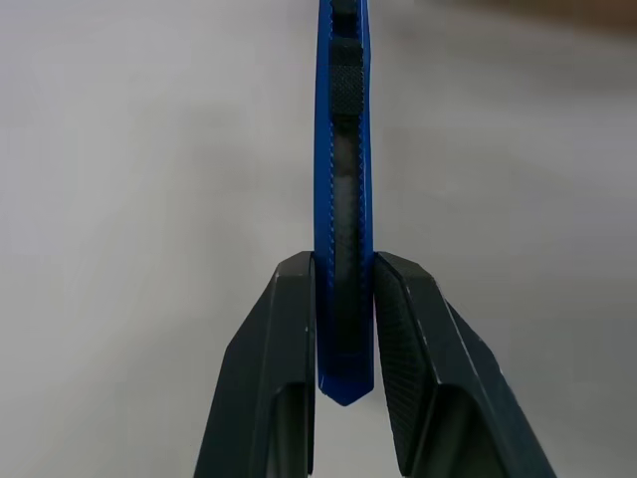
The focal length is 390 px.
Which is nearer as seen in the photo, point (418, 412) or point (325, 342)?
point (418, 412)

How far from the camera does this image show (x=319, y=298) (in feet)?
0.295

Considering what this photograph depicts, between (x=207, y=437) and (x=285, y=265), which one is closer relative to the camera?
(x=207, y=437)

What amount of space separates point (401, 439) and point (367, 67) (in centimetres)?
9.1

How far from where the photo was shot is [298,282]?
2.94 inches

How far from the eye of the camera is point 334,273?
91mm

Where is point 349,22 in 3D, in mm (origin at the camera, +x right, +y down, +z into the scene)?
(9, -60, 106)

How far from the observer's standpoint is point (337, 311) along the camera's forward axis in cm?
9.0

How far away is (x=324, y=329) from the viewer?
9.0 centimetres

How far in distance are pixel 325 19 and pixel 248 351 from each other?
8.9 cm

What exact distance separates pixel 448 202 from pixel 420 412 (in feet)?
0.253

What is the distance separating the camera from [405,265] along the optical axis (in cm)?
8.1

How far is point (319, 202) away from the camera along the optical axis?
3.68 inches

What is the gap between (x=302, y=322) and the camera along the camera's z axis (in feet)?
0.218

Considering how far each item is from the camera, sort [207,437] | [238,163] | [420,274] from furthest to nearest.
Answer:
[238,163] → [420,274] → [207,437]

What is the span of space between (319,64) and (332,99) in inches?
0.47

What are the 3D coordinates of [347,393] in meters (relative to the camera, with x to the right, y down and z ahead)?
(0.007, 0.035, 0.089)

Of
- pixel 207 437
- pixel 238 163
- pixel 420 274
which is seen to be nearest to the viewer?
pixel 207 437

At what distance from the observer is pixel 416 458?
0.066m

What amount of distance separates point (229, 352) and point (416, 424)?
0.108 ft

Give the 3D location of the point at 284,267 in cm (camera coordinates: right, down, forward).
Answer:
(-0.7, 0.5, 8.0)

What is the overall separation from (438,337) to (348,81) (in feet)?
0.219

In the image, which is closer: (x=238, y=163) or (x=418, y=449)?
(x=418, y=449)
